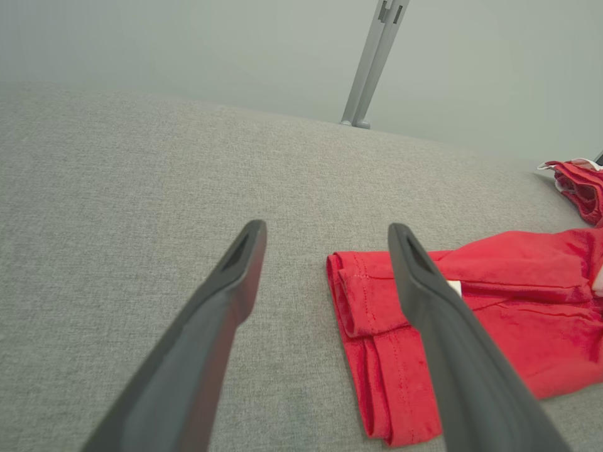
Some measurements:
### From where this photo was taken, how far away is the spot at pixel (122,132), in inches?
~11.3 in.

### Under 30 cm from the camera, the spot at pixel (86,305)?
Yes.

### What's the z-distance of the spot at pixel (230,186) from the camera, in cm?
~26.2 cm.

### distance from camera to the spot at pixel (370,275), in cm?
~19.9 cm.

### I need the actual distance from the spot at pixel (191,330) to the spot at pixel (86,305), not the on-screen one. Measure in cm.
~14.3 cm.

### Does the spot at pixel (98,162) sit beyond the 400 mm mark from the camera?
No.

